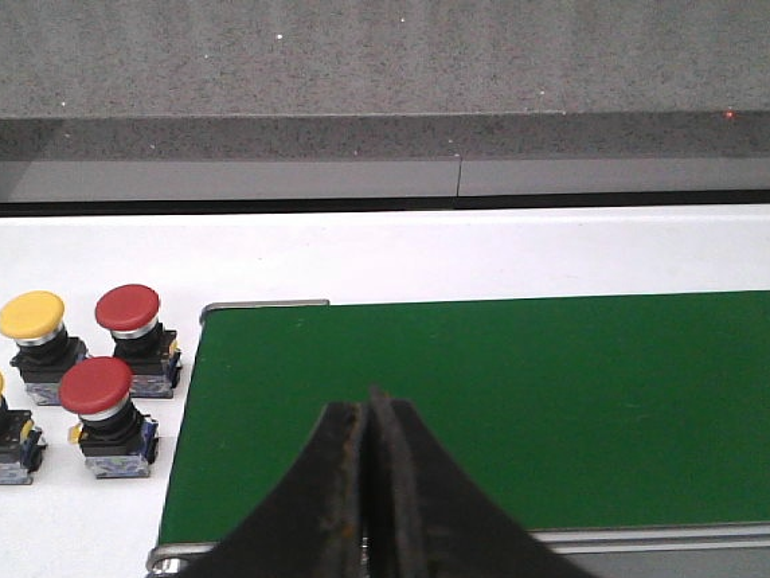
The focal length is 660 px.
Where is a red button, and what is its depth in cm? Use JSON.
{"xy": [128, 308], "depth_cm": 39.6}
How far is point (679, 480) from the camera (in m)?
0.31
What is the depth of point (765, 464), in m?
0.32
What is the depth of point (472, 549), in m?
0.07
